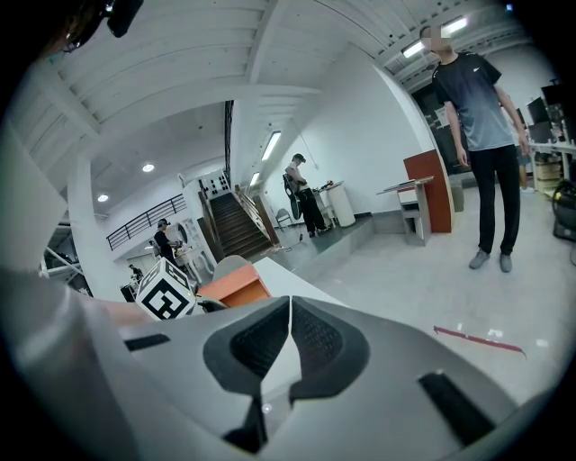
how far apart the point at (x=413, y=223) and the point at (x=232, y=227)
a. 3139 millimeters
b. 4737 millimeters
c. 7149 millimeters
b. 4737 millimeters
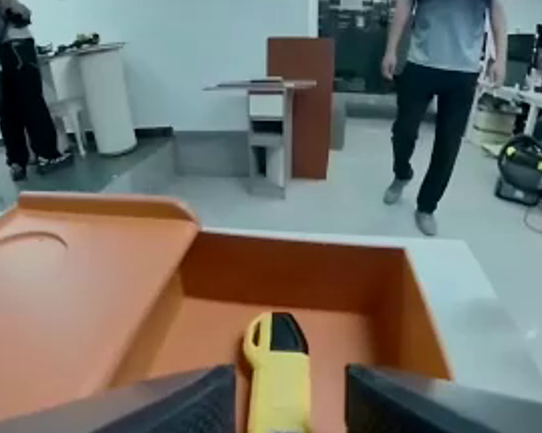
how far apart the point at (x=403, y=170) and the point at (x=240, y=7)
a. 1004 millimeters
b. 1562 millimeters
b. 1562 millimeters
